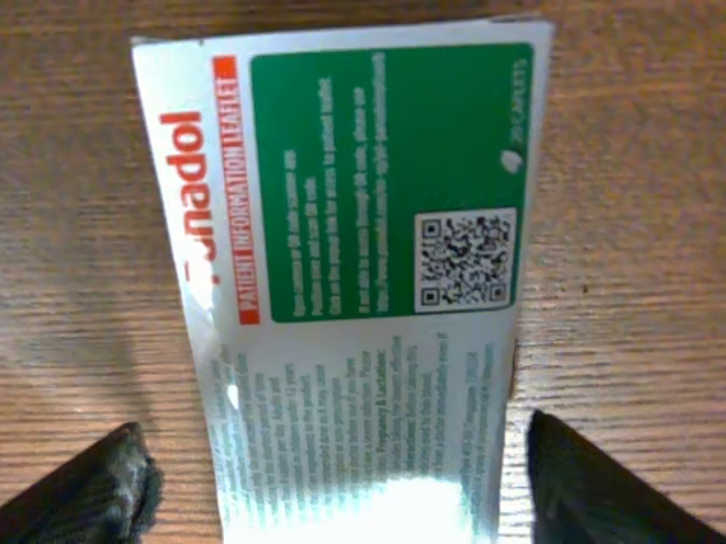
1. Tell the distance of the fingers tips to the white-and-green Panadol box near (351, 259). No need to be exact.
5 cm.
